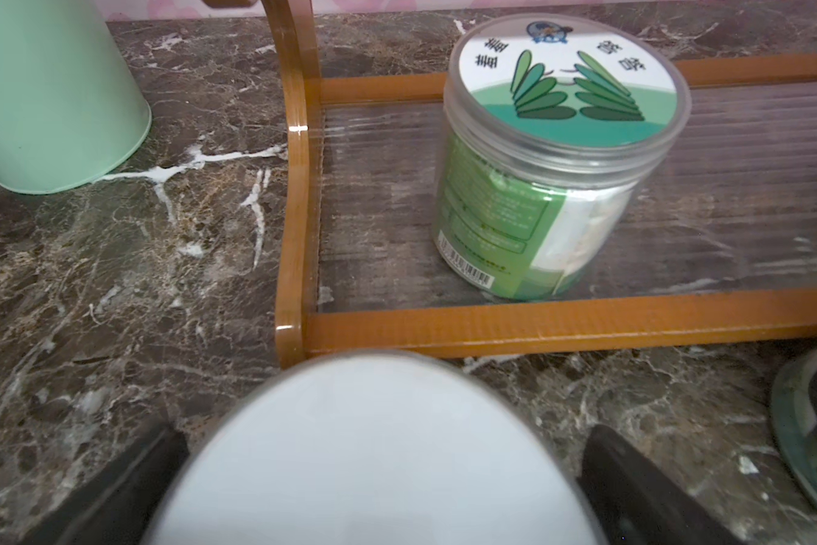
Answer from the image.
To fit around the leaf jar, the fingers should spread 7.7 cm.
